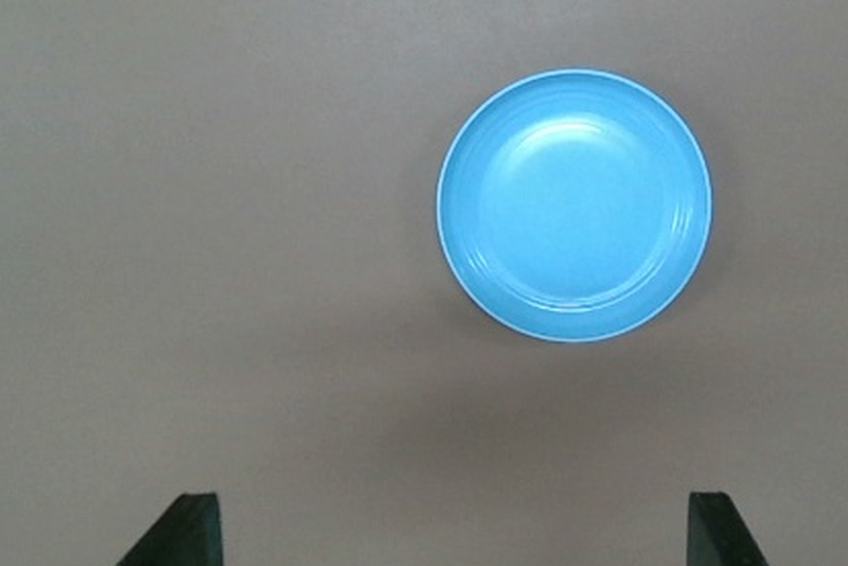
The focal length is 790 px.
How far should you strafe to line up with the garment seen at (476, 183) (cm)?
not in the image
How far away from the fingertips is the blue plate (cm)?
roughly 43.2 centimeters
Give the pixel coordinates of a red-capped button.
not in the image
